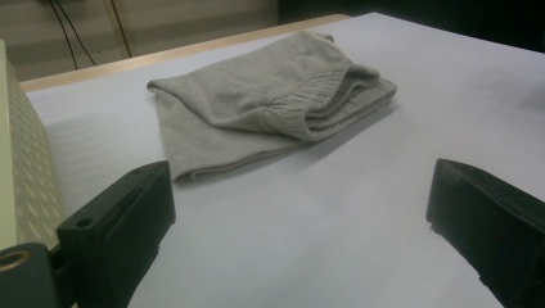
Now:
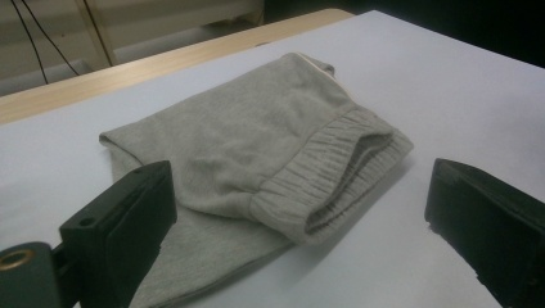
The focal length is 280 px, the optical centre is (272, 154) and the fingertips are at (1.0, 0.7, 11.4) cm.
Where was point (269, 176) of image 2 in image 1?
[279, 98]
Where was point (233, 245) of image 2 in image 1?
[251, 143]
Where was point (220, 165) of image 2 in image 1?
[242, 95]
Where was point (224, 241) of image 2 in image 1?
[244, 142]
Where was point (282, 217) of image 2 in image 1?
[288, 114]
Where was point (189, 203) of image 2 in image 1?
[217, 122]
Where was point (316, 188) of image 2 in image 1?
[315, 101]
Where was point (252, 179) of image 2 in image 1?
[266, 98]
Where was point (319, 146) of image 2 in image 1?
[318, 79]
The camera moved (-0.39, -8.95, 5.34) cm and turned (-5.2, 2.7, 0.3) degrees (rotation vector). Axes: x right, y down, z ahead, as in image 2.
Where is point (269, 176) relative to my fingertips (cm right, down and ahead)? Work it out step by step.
Match in image 1: (279, 98)
Lens distortion: small
Without the rotation = (279, 98) rotated by (5.2, -2.7, -0.3) degrees = (265, 71)
Disparity in y = 71 − 176 = -105 px
Pixels from centre = 71 − 154 = -83 px
Depth = (focal length × move down − pixels from centre × move ahead) / disparity = (280 × (-8.95) − (-83) × 5.34) / (-105) = (-2506 − (-443.22)) / (-105) = -2062.78 / (-105) = 19.6 cm
Right of the camera = (x − centre x) × depth / focal length = (269 − 272) × 19.6 / 280 = -0.2 cm
Down from the camera = (y − centre y) × depth / focal length = (176 − 154) × 19.6 / 280 = 1.5 cm
From the fingertips = (right, down, depth) − fingertips = (-0.2, 1.5, 19.6) − (1.0, 0.7, 11.4) = (-1.2, 0.8, 8.2) cm
Between the fingers? no
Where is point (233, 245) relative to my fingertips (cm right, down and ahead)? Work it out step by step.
Match in image 1: (251, 143)
Lens distortion: small
Without the rotation = (251, 143) rotated by (5.2, -2.7, -0.3) degrees = (237, 117)
Disparity in y = 117 − 245 = -128 px
Pixels from centre = 117 − 154 = -37 px
Depth = (focal length × move down − pixels from centre × move ahead) / disparity = (280 × (-8.95) − (-37) × 5.34) / (-128) = (-2506 − (-197.58)) / (-128) = -2308.42 / (-128) = 18.0 cm
Right of the camera = (x − centre x) × depth / focal length = (233 − 272) × 18.0 / 280 = -2.5 cm
Down from the camera = (y − centre y) × depth / focal length = (245 − 154) × 18.0 / 280 = 5.8 cm
From the fingertips = (right, down, depth) − fingertips = (-2.5, 5.8, 18.0) − (1.0, 0.7, 11.4) = (-3.5, 5.1, 6.6) cm
Between the fingers? no
